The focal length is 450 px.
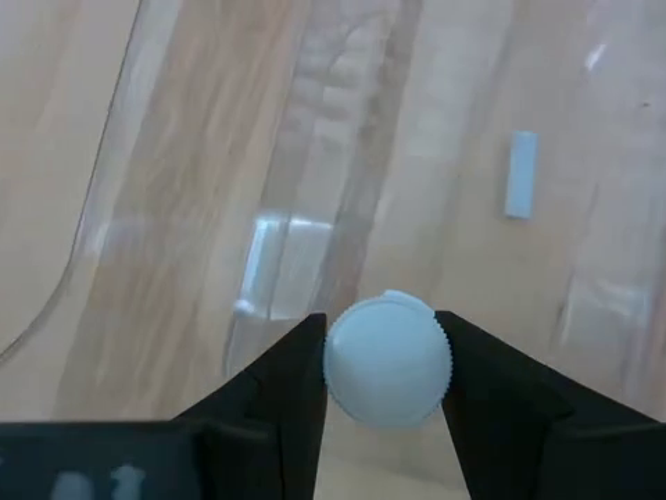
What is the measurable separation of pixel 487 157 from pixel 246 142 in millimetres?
95

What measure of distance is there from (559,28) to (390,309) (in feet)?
0.501

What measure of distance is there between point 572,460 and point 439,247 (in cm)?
12.2

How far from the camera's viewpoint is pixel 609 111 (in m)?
0.170

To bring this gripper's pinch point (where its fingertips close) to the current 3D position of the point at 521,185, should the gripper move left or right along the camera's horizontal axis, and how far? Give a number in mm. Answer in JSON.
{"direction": "right", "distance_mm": 60}

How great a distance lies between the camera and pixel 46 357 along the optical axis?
17.8cm

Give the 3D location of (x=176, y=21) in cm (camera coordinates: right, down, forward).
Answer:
(-6.6, -9.6, 19.0)

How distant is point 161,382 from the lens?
0.172 m

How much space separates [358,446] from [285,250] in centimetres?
7.8

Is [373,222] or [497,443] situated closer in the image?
[497,443]

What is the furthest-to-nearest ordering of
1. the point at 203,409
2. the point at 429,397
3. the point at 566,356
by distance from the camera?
the point at 566,356
the point at 429,397
the point at 203,409

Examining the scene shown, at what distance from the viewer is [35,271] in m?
0.182

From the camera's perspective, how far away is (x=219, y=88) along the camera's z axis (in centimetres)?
18.5

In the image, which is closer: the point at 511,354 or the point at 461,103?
the point at 511,354

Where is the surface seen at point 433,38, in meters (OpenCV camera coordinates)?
(0.040, -0.085, 0.180)

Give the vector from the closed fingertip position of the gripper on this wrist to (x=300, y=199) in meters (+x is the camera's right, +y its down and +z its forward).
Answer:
(-0.024, -0.040, 0.067)

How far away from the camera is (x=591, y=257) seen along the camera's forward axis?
0.538 ft

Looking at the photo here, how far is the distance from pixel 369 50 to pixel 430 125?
1.57 inches

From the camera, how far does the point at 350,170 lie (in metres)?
0.176

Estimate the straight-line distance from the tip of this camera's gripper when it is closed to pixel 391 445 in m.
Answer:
0.074

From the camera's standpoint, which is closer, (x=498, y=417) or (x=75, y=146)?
(x=498, y=417)

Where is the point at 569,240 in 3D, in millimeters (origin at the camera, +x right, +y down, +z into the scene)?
(88, -3, 166)

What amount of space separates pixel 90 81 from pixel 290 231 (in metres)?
0.108

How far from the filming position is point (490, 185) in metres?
0.171

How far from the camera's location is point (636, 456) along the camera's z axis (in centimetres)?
4.1

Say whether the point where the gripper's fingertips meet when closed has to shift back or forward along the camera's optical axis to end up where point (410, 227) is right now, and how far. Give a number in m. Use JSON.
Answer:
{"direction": "forward", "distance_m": 0.062}

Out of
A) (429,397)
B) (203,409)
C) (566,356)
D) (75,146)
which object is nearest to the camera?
(203,409)
